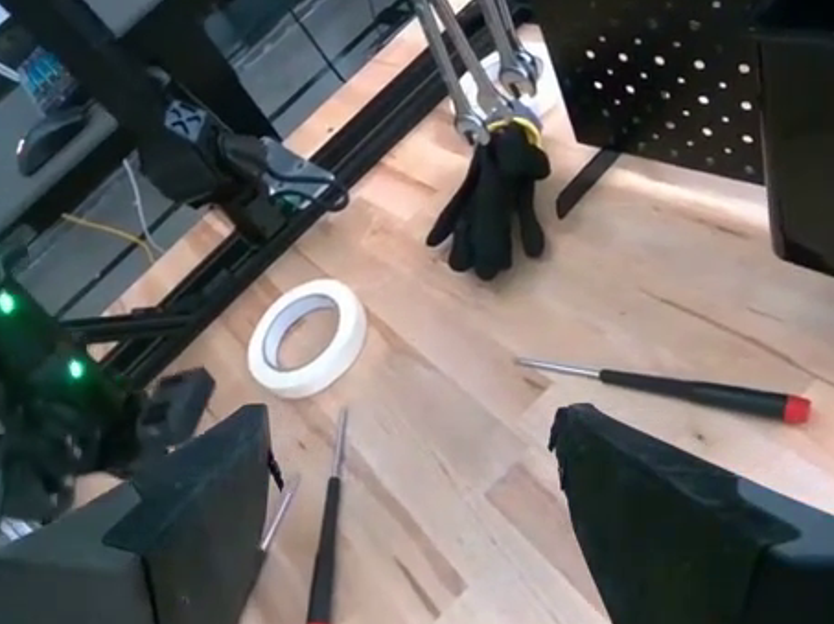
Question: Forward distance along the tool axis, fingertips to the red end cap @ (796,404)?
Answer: Something like 18.0 cm.

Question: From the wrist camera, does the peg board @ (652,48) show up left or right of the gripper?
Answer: Right, judging by the image.

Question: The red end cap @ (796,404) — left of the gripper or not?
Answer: No

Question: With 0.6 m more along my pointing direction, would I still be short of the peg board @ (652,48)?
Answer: No

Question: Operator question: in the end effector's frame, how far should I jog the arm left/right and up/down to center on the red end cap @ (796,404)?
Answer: The gripper should go 21.7 cm to the right and 9.3 cm down.

